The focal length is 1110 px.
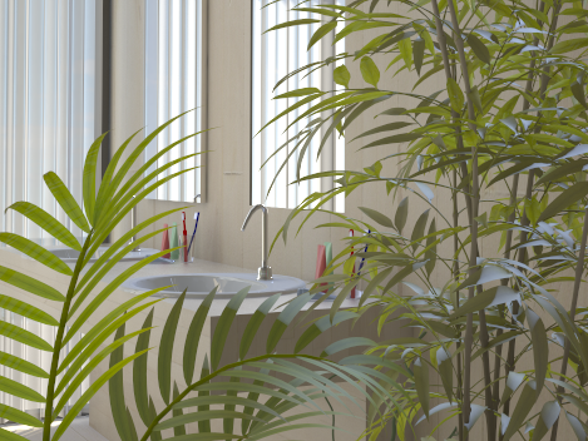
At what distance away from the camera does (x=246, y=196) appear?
3.66 metres

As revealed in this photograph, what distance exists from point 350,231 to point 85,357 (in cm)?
163

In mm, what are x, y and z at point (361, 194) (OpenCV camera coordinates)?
(181, -69, 2961)

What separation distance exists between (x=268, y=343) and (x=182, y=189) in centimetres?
285

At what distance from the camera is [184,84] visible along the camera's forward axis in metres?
4.10

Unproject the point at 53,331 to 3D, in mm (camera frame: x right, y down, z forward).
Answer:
(-1024, 469, 4863)

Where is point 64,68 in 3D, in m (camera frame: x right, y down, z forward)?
(-0.99, -0.66, 4.84)

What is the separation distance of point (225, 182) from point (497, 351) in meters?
2.33

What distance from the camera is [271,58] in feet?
11.4

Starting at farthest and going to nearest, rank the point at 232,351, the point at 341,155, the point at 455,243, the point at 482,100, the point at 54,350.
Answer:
the point at 341,155 > the point at 232,351 > the point at 455,243 > the point at 482,100 > the point at 54,350

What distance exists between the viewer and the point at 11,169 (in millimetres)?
4805

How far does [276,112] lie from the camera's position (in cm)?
345

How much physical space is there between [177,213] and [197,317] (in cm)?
293

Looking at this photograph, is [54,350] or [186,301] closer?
[54,350]

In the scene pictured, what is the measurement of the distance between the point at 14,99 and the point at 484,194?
2.89 metres

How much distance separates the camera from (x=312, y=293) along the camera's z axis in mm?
1426

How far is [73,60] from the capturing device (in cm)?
489

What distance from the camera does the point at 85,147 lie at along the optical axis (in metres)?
4.93

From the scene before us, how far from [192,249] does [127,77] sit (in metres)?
1.23

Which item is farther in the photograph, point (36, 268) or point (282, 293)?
point (36, 268)

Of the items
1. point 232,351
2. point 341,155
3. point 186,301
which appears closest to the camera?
point 232,351

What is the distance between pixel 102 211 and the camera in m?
1.05

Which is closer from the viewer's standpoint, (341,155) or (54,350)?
(54,350)
